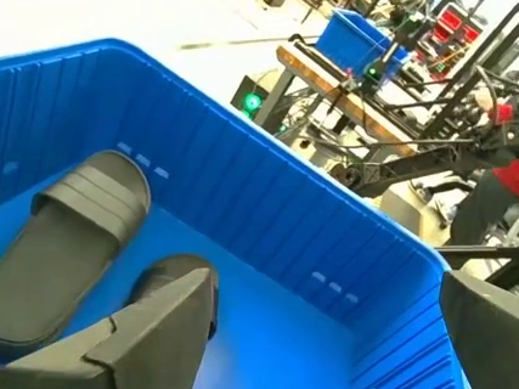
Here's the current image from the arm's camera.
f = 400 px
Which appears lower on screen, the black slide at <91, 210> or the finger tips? the finger tips
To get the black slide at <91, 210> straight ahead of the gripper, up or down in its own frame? down
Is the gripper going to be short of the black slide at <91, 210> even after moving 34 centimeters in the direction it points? no
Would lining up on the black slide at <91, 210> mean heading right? no
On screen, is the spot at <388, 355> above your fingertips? no
